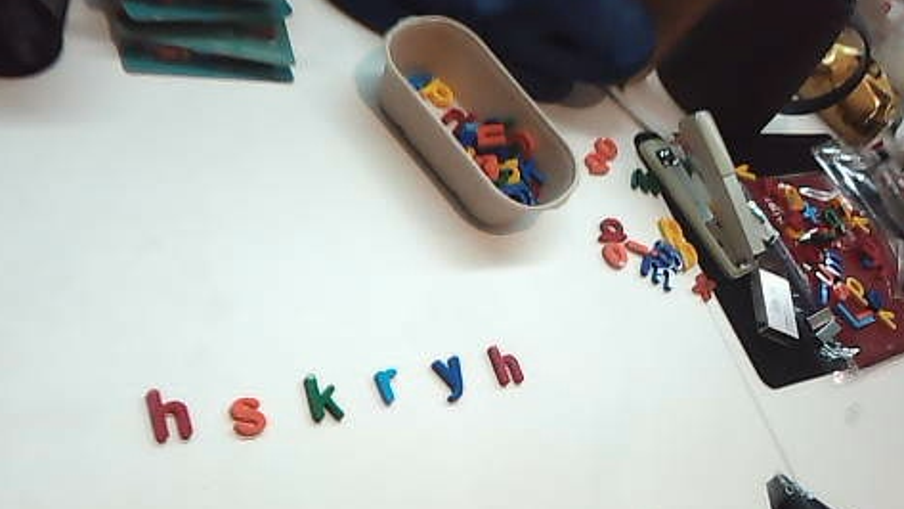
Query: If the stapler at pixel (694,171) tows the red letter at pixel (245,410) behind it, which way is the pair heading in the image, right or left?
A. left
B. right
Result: B
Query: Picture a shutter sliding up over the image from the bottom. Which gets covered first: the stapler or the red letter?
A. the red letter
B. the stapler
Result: A
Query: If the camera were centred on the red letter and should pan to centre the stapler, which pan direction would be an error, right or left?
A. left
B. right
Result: A
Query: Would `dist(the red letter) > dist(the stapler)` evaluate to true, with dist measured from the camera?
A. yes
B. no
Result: B
